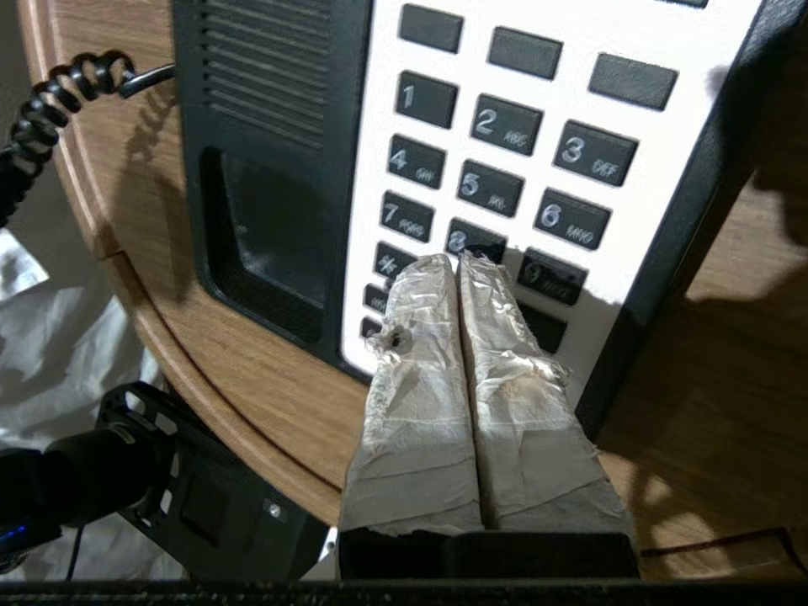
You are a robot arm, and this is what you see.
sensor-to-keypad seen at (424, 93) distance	12.4 cm
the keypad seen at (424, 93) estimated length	1.4 cm
